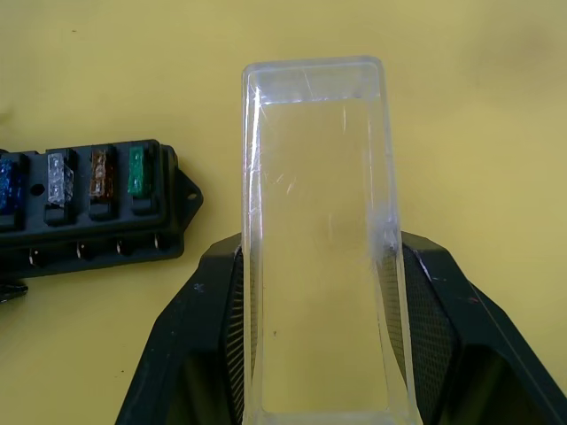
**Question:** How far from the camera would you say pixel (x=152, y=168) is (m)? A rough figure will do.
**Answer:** About 0.13m

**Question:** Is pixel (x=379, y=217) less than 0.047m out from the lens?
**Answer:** Nope

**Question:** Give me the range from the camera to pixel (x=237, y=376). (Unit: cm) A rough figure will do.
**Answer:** About 7cm

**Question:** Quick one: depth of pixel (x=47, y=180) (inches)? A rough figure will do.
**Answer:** About 5in

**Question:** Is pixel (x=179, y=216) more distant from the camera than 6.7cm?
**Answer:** Yep

